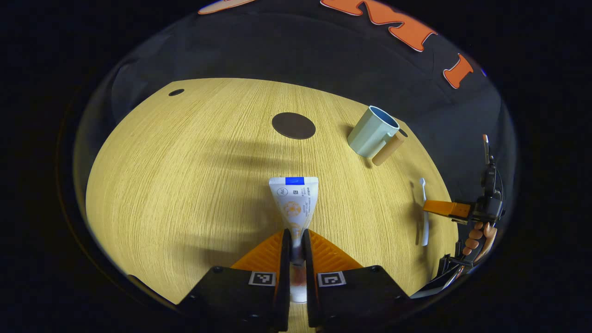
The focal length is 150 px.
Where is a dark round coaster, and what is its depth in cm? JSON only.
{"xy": [293, 125], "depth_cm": 30.8}
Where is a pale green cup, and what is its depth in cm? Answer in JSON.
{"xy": [372, 131], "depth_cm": 26.0}
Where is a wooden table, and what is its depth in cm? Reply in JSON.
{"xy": [185, 175], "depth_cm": 17.8}
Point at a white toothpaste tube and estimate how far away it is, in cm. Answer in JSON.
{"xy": [294, 199], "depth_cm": 13.3}
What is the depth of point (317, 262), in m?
0.088
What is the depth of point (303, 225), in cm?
12.8
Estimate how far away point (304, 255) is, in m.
0.108
